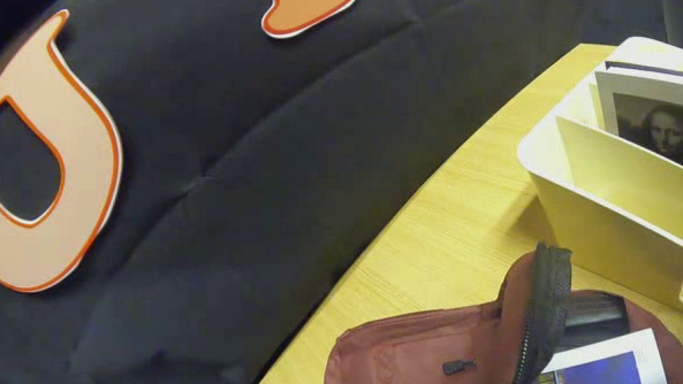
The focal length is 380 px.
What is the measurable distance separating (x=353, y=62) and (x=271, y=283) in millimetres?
341

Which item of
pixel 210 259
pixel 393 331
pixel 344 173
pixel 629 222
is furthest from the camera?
pixel 344 173

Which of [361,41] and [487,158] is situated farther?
[487,158]

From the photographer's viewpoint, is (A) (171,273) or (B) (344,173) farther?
(B) (344,173)

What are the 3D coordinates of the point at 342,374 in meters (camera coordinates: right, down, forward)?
(-0.011, 0.215, 0.351)

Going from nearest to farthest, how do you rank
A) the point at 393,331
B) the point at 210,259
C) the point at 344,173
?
the point at 393,331 < the point at 210,259 < the point at 344,173

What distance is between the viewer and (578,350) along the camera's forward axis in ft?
0.76

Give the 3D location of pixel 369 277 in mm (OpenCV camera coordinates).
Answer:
(41, 150, 557)

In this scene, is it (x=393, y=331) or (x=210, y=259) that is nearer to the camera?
(x=393, y=331)

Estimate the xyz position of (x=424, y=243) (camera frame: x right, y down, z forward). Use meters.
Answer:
(0.125, 0.088, 0.541)

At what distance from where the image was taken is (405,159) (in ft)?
1.91

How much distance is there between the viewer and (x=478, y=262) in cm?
45.7

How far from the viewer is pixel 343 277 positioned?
1.937ft

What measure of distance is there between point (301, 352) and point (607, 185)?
51.4 cm

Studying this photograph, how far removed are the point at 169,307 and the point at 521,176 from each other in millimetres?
543

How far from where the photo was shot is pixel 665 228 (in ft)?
0.98

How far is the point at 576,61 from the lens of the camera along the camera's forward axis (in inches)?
26.89

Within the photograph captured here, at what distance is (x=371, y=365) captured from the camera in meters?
0.34

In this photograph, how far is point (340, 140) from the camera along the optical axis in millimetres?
488

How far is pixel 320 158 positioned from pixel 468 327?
11.63 inches

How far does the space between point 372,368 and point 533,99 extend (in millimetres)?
629

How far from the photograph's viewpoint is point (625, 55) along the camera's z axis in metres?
0.38

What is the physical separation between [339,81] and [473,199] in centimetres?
29.1
